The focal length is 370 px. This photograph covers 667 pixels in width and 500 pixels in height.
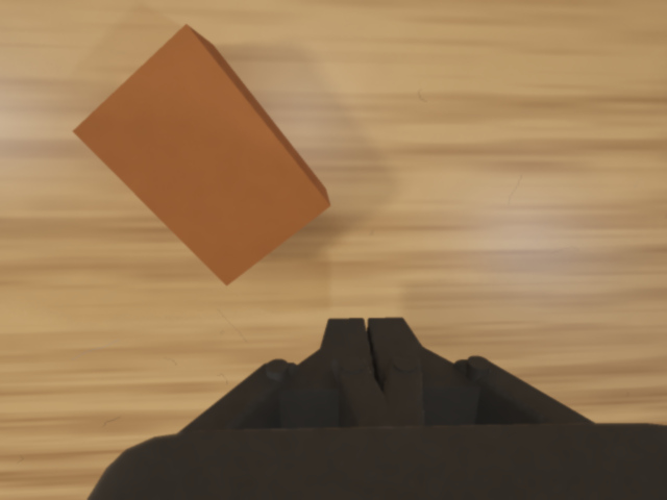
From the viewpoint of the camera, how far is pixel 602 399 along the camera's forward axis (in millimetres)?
147

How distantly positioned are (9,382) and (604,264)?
0.686 feet

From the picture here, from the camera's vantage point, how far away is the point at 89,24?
9.2cm

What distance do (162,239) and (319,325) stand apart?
0.058 meters

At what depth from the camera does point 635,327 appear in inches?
5.35

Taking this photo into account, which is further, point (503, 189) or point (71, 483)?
point (71, 483)

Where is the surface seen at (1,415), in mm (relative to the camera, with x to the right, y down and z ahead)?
(-118, 59, 130)

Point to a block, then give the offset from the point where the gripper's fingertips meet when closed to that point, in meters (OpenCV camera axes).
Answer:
(204, 156), offset (-0.038, -0.049, -0.018)

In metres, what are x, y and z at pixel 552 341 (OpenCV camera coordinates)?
(0.081, 0.034, 0.135)

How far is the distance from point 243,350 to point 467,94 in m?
0.108

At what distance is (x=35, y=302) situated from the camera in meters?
0.117

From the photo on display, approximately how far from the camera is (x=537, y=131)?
4.28 inches

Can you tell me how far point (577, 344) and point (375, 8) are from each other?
5.26 inches

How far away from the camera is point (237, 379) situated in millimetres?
132

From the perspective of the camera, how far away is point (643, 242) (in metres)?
0.124

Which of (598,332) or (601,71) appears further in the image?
(598,332)

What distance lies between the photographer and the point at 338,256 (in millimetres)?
118
